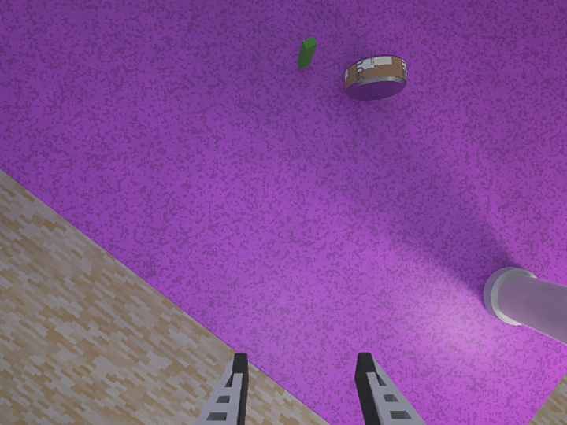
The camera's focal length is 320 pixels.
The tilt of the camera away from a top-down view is 5 deg.
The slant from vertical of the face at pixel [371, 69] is 63 deg.
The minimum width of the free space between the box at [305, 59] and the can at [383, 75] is 5.2 cm.
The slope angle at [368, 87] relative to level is 90 deg.
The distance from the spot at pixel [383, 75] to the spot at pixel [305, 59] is 11.8 cm.
